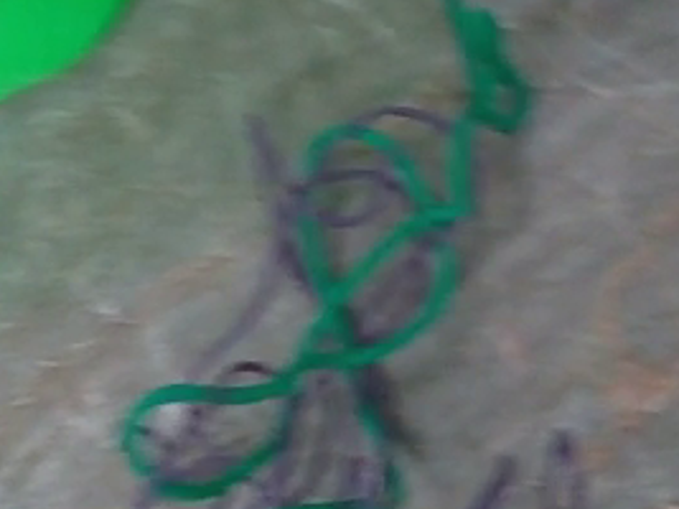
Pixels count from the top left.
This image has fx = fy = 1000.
### How far does the surface at x=242, y=181 lie from the point of view of this shot, in cm?
Around 22.9 centimetres.

### Checking: how far is the surface at x=675, y=202 from my camera right now, in cm?
Around 18.5 centimetres.

### Tell me which of the surface at x=217, y=187 and the surface at x=532, y=349 is more distant from the lens.
The surface at x=217, y=187.

### Find the distance between the surface at x=675, y=202 and the surface at x=662, y=207. Give it in cm.
Around 0.2 centimetres.

### distance camera the surface at x=662, y=207
Give it in cm.
Around 18.6 centimetres.

### How far from the camera would you say the surface at x=476, y=393 is, in cm?
Around 20.0 centimetres.

